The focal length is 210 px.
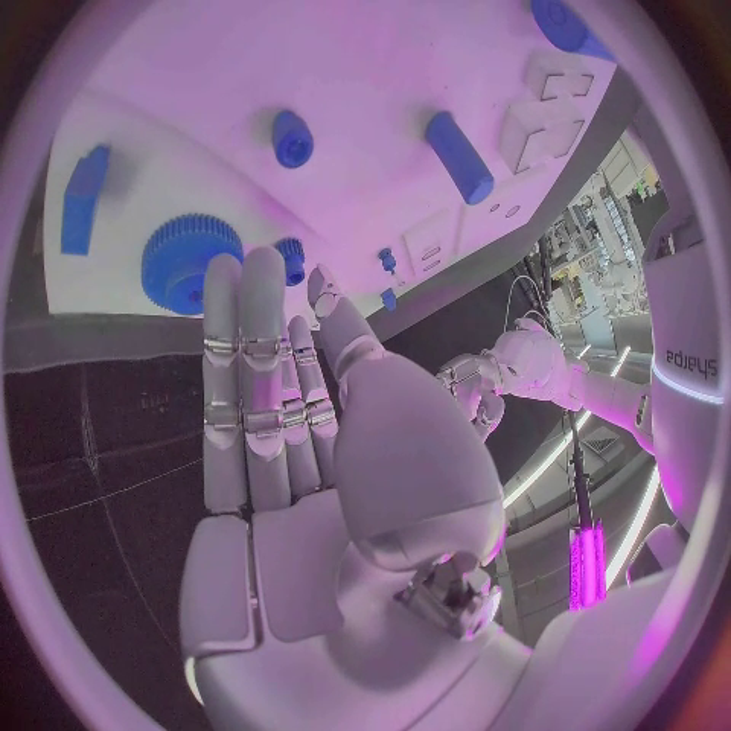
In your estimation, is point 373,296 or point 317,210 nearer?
point 317,210

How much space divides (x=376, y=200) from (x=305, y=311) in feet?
0.470

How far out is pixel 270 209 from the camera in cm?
9.5

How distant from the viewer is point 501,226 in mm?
222

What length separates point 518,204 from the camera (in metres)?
0.173

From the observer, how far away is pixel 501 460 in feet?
3.608

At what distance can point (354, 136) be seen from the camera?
0.067m

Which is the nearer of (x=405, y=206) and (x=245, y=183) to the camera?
(x=245, y=183)

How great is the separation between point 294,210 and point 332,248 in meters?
0.065

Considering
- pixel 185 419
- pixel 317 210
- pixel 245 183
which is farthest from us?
pixel 185 419

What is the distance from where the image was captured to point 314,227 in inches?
4.46

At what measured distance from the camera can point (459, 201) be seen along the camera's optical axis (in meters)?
0.155

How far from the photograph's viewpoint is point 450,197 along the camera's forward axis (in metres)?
0.144

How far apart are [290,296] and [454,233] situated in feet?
0.627

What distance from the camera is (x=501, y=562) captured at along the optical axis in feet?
5.300

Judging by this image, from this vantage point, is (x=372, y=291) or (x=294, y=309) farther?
(x=372, y=291)

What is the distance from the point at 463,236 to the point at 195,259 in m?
0.259

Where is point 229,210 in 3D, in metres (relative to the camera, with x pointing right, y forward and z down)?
(-0.066, 0.081, -0.063)

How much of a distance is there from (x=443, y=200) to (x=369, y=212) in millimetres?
75

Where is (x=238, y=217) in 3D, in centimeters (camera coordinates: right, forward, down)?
(-6.4, 8.8, -6.4)

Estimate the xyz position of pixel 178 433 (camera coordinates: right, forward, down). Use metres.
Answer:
(-0.571, 0.489, 0.174)

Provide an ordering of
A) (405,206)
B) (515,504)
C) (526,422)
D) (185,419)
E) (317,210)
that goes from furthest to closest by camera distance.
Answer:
(515,504) > (526,422) > (185,419) > (405,206) > (317,210)

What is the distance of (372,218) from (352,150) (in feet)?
0.205
